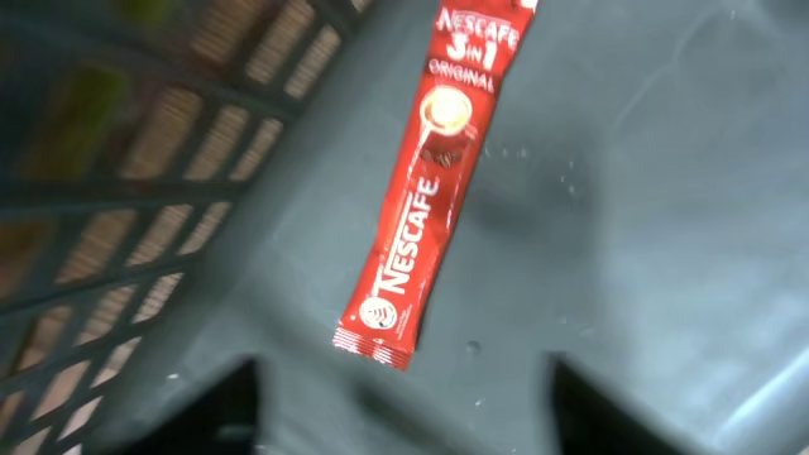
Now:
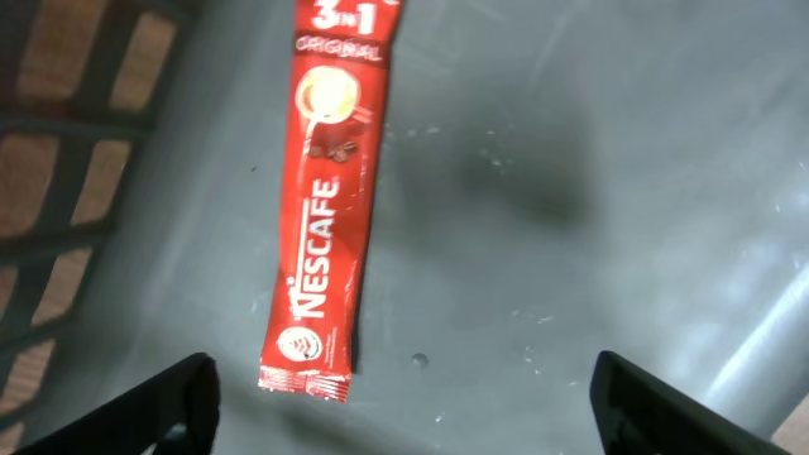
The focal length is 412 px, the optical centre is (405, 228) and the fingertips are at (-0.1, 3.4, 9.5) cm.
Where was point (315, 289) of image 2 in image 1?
[402, 268]
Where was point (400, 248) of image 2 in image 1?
[474, 246]
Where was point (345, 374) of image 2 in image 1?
[409, 347]
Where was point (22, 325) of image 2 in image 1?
[169, 254]
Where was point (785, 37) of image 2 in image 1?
out of view
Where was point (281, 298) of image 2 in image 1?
[370, 271]
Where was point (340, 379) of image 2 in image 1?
[404, 351]
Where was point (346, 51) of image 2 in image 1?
[467, 77]
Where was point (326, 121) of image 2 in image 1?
[439, 132]
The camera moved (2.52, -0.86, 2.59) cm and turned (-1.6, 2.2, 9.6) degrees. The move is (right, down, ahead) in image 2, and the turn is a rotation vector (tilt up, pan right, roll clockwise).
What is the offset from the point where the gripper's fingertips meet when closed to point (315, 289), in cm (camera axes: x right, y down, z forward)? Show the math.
In image 1: (402, 268)
Lens distortion: small
With the camera's turn undone = (402, 268) rotated by (1.6, -2.2, -9.6) degrees = (392, 258)
Parallax in x = 392 - 315 = 77 px
Pixels from centre = 392 - 405 = -13 px
Depth = (focal length * move right - pixels from centre * move ahead) / parallax = (412 * 2.52 - (-13) * 2.59) / 77 = (1038.24 - (-33.67)) / 77 = 1071.91 / 77 = 13.9 cm
Right of the camera = (x - centre x) * depth / focal length = (315 - 405) * 13.9 / 412 = -3.0 cm
Down from the camera = (y - centre y) * depth / focal length = (289 - 228) * 13.9 / 412 = 2.1 cm
Offset = (right, down, depth) - fingertips = (-3.0, 2.1, 13.9) - (-0.1, 3.4, 9.5) = (-2.9, -1.3, 4.4) cm
Between the fingers? no
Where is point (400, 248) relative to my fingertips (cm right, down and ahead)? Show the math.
In image 1: (474, 246)
Lens distortion: small
With the camera's turn undone = (474, 246) rotated by (1.6, -2.2, -9.6) degrees = (459, 224)
Parallax in x = 459 - 400 = 59 px
Pixels from centre = 459 - 405 = 54 px
Depth = (focal length * move right - pixels from centre * move ahead) / parallax = (412 * 2.52 - 54 * 2.59) / 59 = (1038.24 - 139.86) / 59 = 898.38 / 59 = 15.2 cm
Right of the camera = (x - centre x) * depth / focal length = (400 - 405) * 15.2 / 412 = -0.2 cm
Down from the camera = (y - centre y) * depth / focal length = (248 - 228) * 15.2 / 412 = 0.7 cm
Offset = (right, down, depth) - fingertips = (-0.2, 0.7, 15.2) - (-0.1, 3.4, 9.5) = (-0.1, -2.7, 5.7) cm
Between the fingers? no
